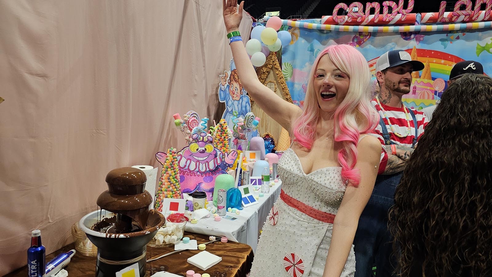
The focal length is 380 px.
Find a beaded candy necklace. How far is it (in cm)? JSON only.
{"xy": [390, 123], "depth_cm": 190.3}
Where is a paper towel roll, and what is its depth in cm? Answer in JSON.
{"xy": [150, 180], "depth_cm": 180.1}
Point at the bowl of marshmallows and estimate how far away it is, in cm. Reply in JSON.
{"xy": [169, 231], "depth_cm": 163.0}
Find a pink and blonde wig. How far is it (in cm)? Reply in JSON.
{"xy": [345, 113], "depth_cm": 133.6}
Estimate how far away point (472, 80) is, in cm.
107.3
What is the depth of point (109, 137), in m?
1.791
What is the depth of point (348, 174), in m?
1.271
